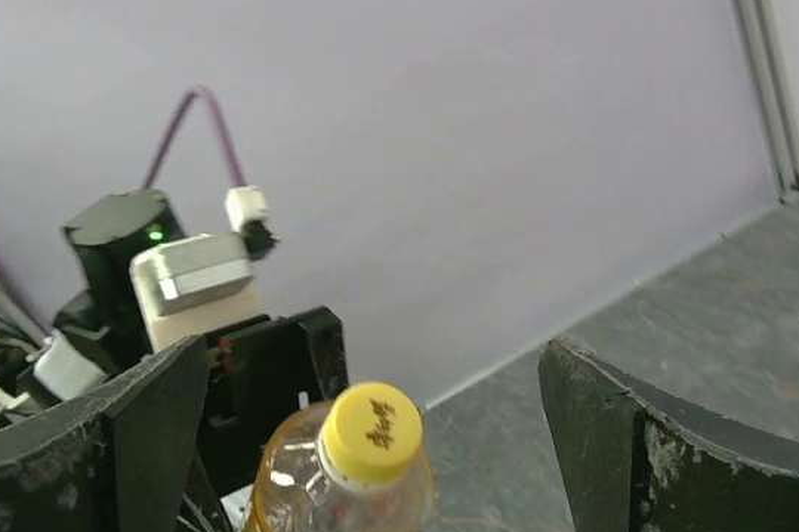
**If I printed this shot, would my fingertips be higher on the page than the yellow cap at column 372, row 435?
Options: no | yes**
yes

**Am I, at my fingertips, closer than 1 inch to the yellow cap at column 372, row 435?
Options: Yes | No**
No

